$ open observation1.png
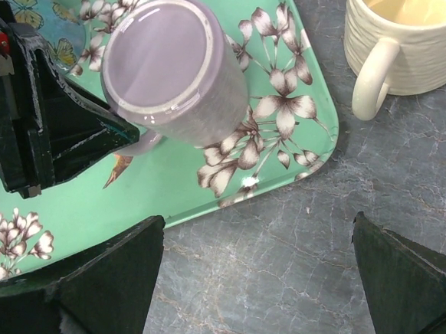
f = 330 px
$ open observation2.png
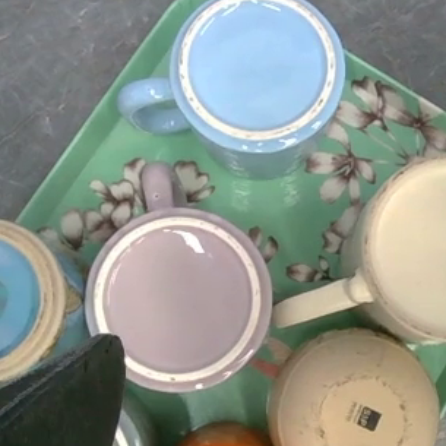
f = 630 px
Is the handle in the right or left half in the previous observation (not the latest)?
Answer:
Right
